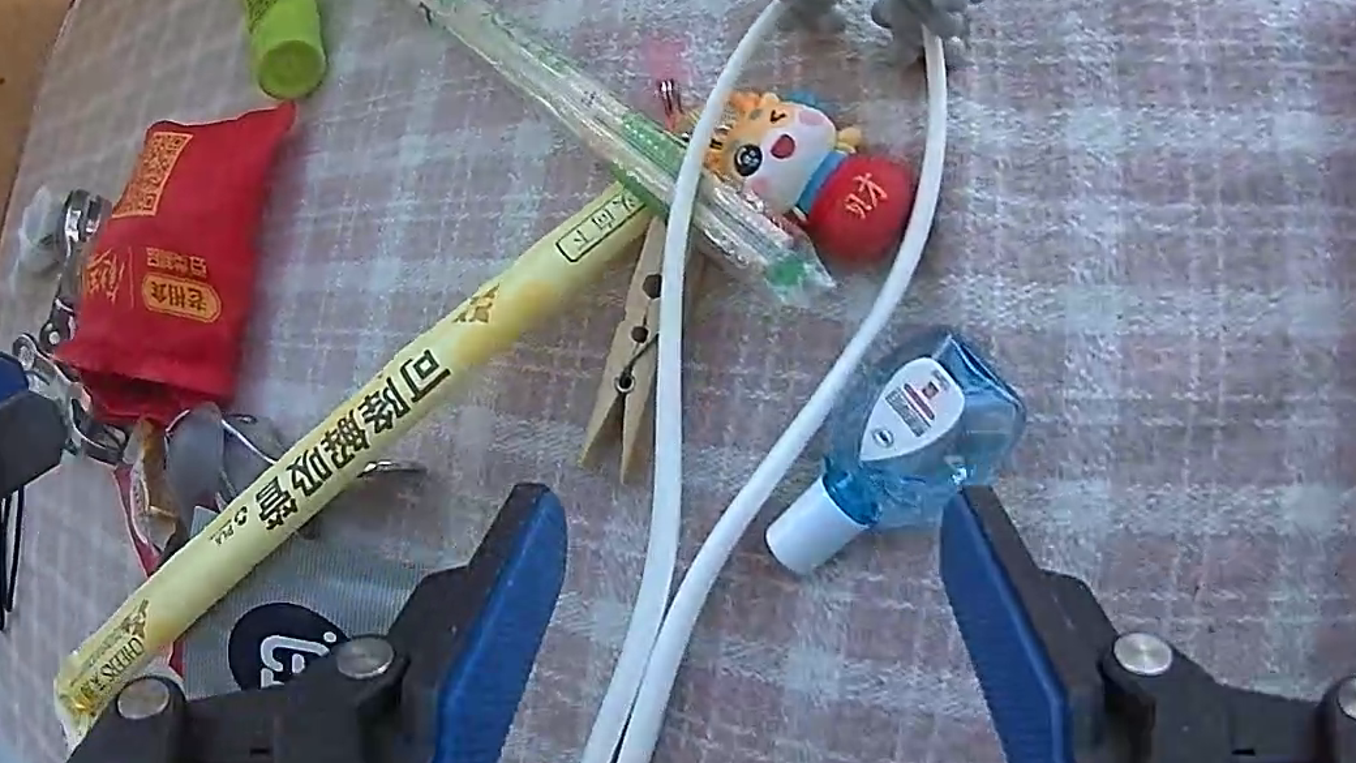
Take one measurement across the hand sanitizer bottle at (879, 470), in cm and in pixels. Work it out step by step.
Physical size ≈ 5.7 cm
Endpoints: (781, 562), (993, 365)
Apparent size = √((993 - 781)² + (562 - 365)²) = 289 px
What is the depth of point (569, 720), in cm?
16.6
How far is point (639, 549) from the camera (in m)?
0.171
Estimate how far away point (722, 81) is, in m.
0.172
